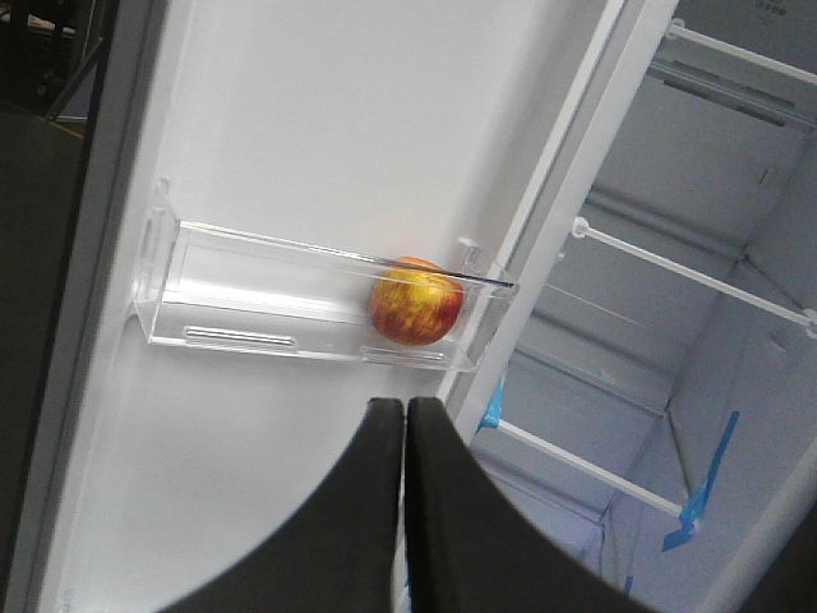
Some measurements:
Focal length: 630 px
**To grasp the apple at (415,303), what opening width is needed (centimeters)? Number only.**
7.1

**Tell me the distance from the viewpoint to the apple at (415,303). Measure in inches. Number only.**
19.3

